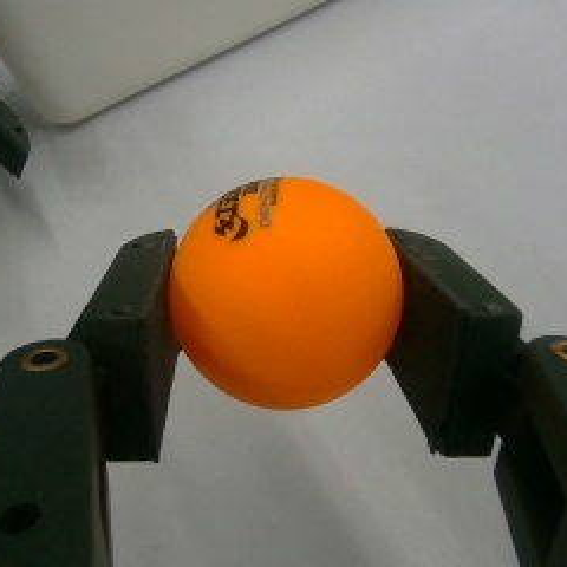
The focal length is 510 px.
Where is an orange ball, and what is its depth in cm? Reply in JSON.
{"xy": [287, 282], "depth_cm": 8.2}
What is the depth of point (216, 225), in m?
0.089
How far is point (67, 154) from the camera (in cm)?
27.2
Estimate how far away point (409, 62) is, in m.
0.268
